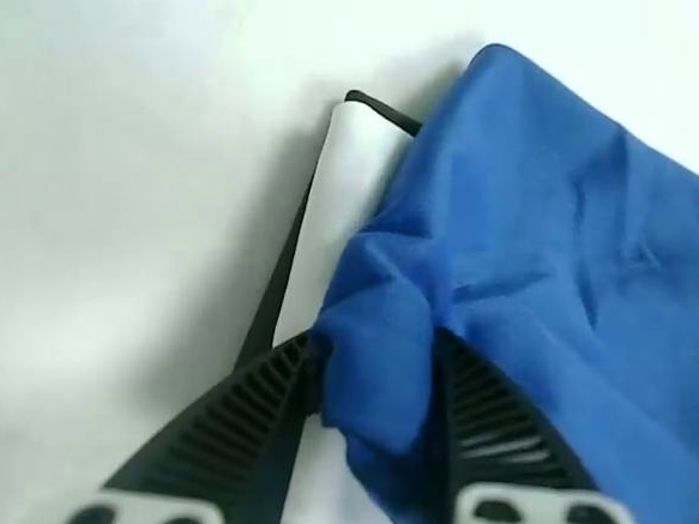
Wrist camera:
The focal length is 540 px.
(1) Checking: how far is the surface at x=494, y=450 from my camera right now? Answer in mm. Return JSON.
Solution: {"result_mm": 89}
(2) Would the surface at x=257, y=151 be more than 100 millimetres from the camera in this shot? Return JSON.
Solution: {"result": true}
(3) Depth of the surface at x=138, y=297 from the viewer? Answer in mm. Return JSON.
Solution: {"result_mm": 160}
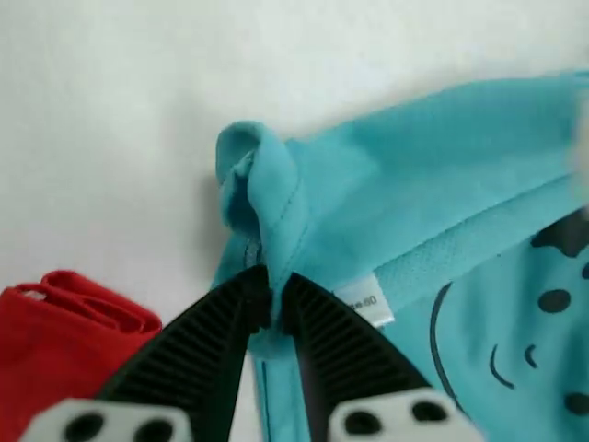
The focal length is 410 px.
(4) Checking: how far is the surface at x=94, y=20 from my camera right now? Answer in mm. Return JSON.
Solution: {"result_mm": 151}
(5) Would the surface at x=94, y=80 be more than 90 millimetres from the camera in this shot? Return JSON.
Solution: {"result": true}
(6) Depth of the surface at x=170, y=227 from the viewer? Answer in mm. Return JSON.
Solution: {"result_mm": 163}
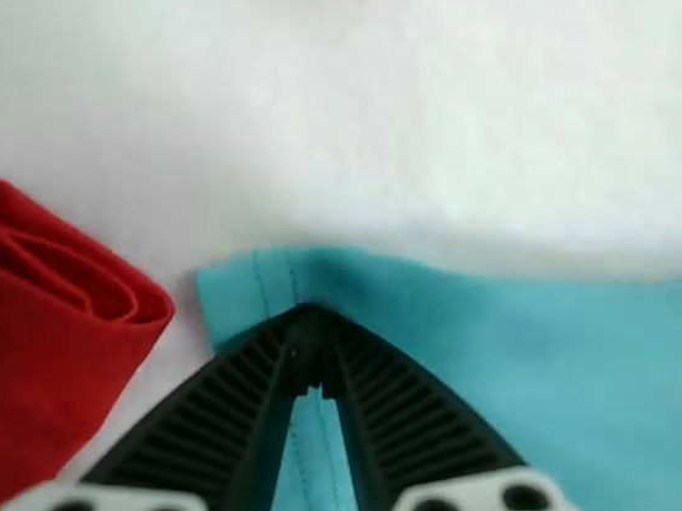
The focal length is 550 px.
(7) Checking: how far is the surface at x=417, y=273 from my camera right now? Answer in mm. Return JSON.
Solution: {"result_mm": 123}
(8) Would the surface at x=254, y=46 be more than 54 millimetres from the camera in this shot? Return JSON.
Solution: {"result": true}
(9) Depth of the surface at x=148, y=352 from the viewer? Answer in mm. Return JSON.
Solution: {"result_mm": 121}
